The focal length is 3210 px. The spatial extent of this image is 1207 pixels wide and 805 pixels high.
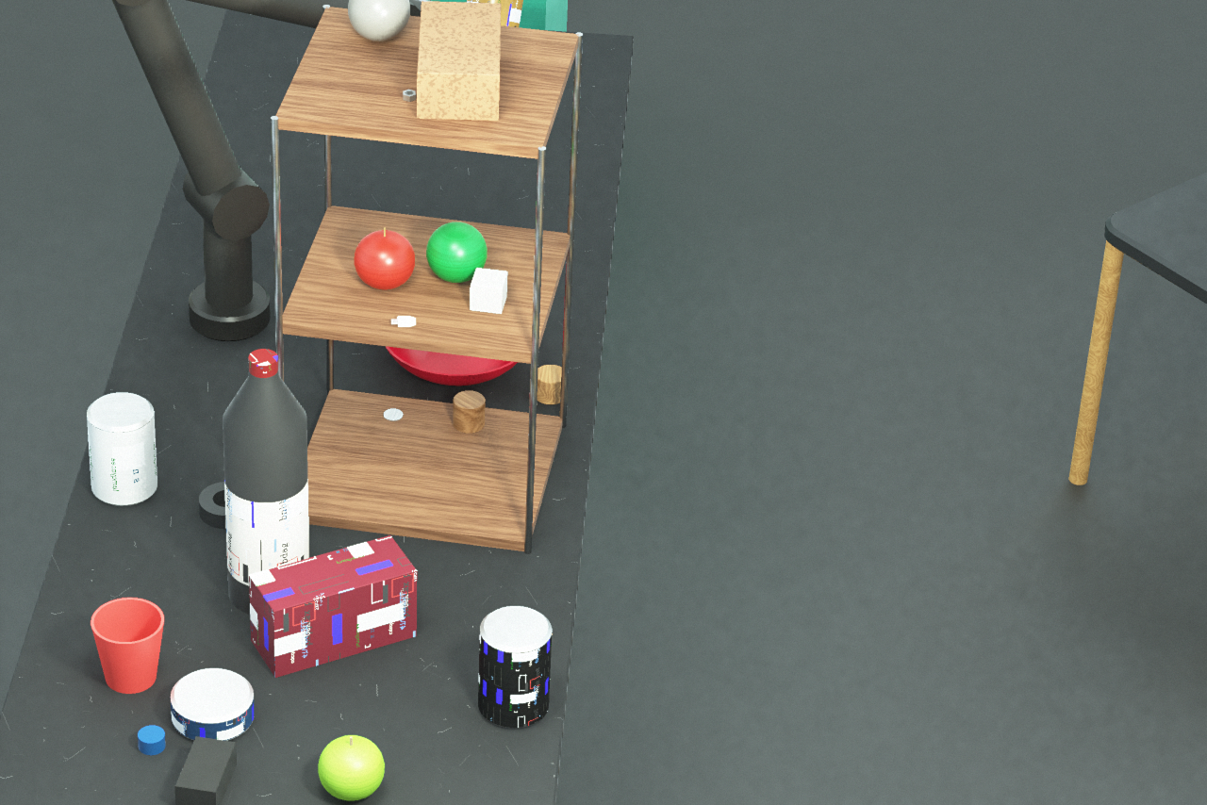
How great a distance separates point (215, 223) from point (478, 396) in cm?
37.5

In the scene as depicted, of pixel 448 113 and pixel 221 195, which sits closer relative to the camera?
pixel 448 113

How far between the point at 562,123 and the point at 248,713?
4.212 ft

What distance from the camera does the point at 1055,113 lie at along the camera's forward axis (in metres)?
5.772

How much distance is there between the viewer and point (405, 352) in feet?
12.635

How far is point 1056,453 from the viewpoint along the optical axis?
492.7cm

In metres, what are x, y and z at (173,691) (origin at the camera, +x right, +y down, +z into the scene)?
(-0.443, 0.297, 3.300)

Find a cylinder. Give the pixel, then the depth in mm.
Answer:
[549, 384], 3778 mm

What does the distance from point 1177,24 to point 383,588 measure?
10.256 feet

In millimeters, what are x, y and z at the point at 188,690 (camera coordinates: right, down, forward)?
(-427, 296, 3299)

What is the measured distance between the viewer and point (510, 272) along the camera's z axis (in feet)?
11.601

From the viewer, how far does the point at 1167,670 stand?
4516 mm

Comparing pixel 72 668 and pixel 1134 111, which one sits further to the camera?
pixel 1134 111

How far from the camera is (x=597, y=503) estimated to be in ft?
15.669

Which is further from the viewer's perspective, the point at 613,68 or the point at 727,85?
the point at 727,85

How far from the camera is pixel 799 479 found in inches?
190.79

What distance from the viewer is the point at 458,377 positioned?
3761 millimetres

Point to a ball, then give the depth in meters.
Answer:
(456, 252), 3.470 meters

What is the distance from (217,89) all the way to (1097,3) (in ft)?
7.588
